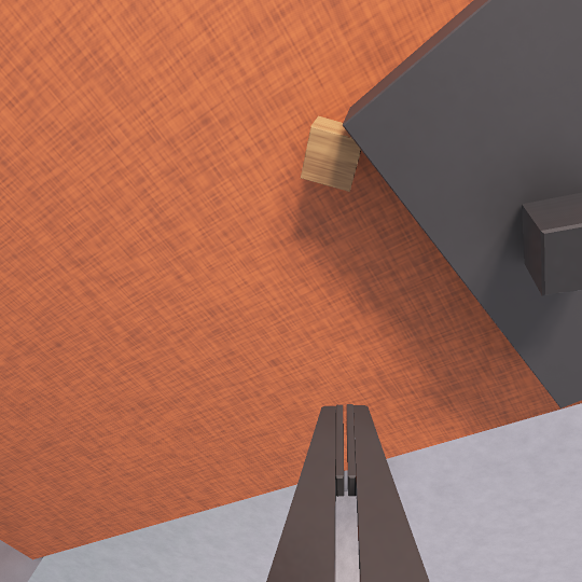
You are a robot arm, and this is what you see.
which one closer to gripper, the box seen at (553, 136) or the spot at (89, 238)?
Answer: the box seen at (553, 136)
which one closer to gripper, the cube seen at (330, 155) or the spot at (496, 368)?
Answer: the cube seen at (330, 155)
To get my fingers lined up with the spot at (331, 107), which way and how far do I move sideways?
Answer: left 7 millimeters
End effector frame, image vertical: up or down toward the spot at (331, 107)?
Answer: up
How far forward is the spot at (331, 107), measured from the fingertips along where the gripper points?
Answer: 177 millimeters
